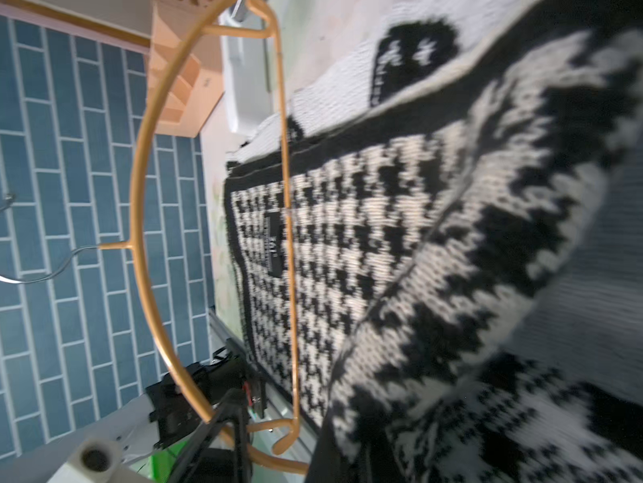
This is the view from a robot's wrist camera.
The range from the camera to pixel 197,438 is 19.8 cm.
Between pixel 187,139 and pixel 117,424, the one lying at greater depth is pixel 187,139.
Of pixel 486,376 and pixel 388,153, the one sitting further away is pixel 388,153.
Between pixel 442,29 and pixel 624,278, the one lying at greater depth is pixel 442,29.
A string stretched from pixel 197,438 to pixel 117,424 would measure 28.2 cm.
